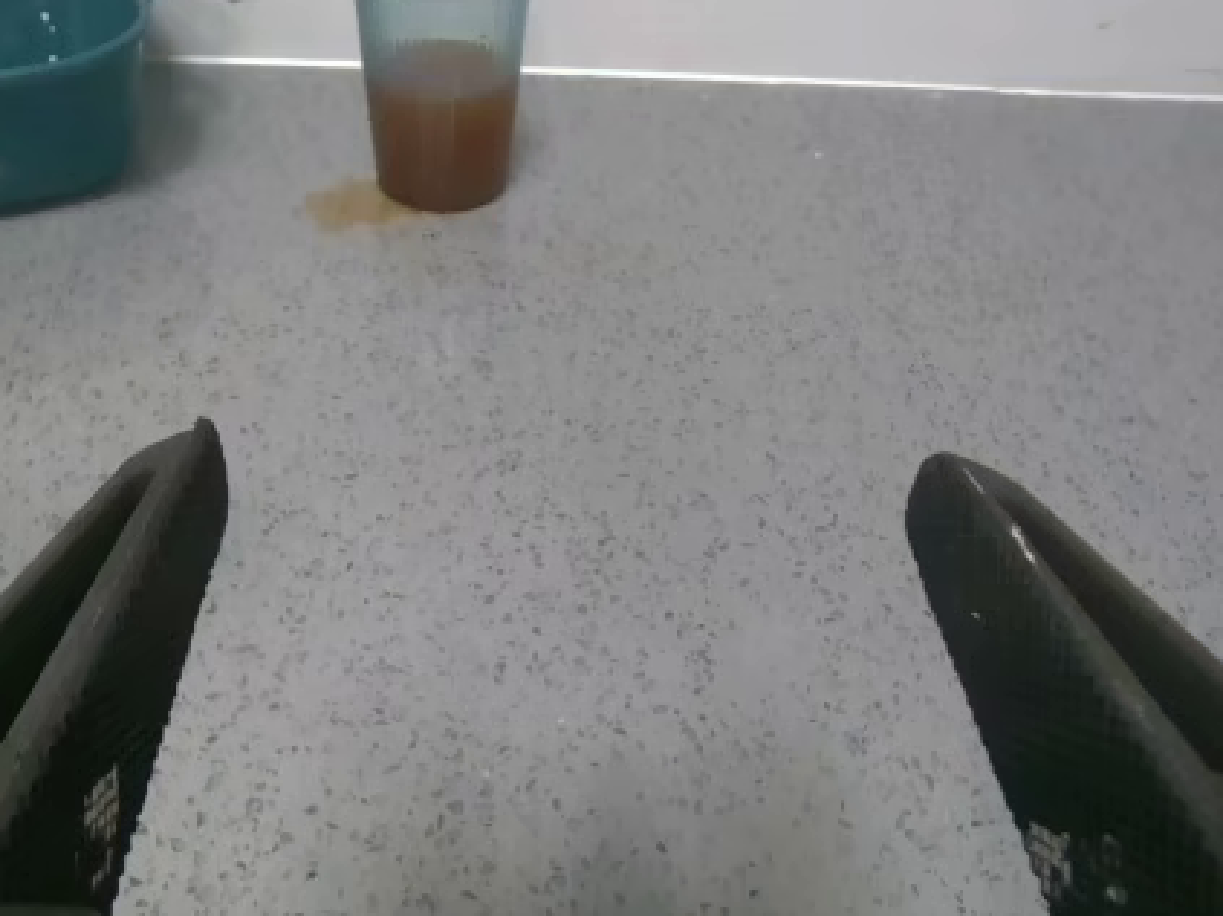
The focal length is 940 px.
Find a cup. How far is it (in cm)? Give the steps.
Pixel: (443, 27)
Edges: (368, 96), (516, 96)
Size in the image = 516 − 368 = 148 px
Actual size ≈ 7.2 cm
Distance from the camera = focal length × actual size / size in the image = 940 × 7.2 / 148 = 45.7 cm
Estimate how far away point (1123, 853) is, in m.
0.079
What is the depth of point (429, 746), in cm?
27.7
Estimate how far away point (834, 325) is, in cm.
42.8
